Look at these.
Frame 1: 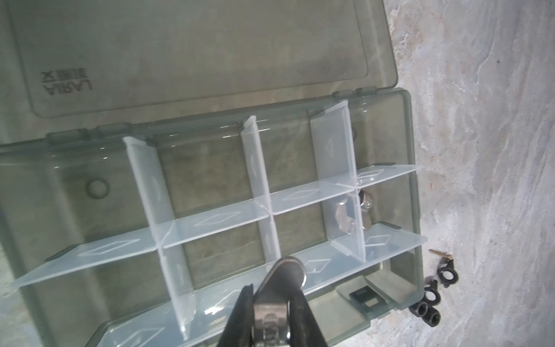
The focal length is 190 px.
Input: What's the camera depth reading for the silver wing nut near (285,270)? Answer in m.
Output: That's 0.084 m.
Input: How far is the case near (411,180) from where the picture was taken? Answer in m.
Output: Close to 0.187 m.
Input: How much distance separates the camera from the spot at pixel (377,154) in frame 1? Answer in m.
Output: Somewhere near 0.216 m.
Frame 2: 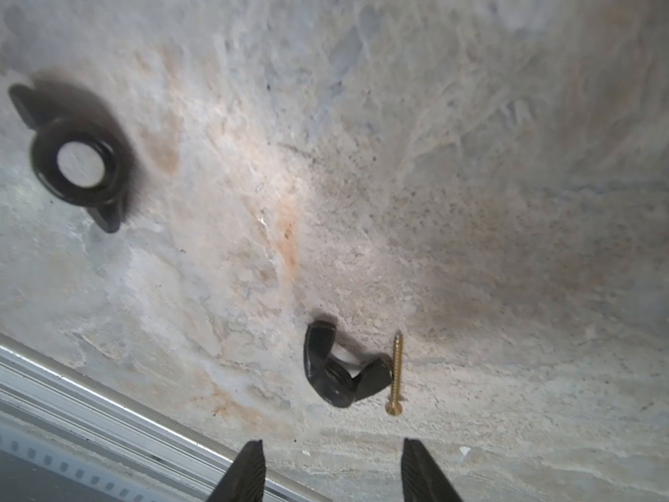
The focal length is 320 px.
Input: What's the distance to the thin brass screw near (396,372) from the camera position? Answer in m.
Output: 0.122 m.
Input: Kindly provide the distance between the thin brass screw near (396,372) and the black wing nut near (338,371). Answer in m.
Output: About 0.023 m, straight-line.
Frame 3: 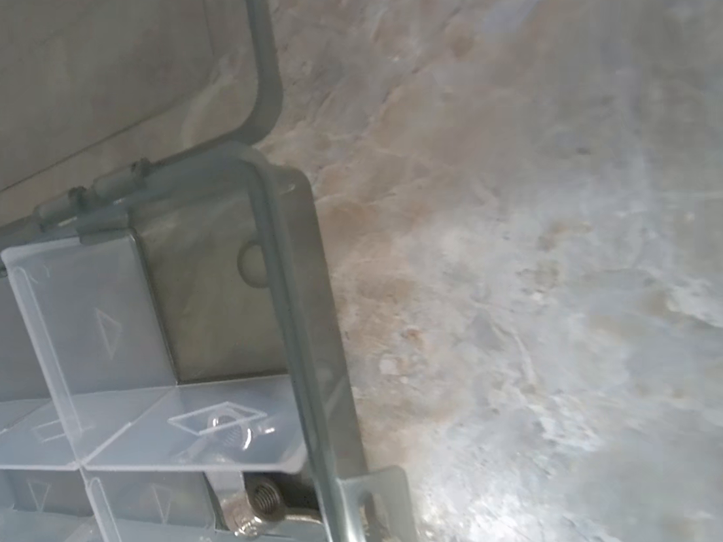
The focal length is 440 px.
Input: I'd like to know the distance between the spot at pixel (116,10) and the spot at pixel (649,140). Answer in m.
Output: About 0.155 m apart.
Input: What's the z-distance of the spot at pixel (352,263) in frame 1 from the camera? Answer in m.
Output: I'd estimate 0.167 m.
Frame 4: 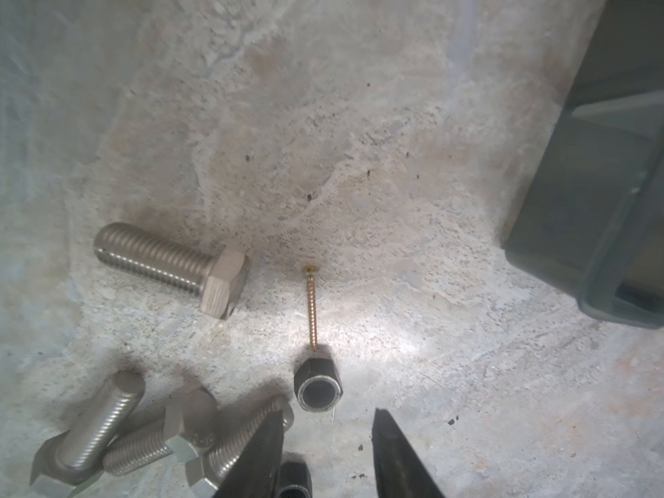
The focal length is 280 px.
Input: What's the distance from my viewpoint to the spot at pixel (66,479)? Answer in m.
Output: Approximately 0.108 m.
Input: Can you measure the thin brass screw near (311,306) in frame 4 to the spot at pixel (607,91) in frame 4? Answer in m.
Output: 0.128 m or so.
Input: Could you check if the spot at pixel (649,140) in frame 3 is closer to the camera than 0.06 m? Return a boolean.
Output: False
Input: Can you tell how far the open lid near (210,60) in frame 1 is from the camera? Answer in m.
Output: Estimated at 0.169 m.
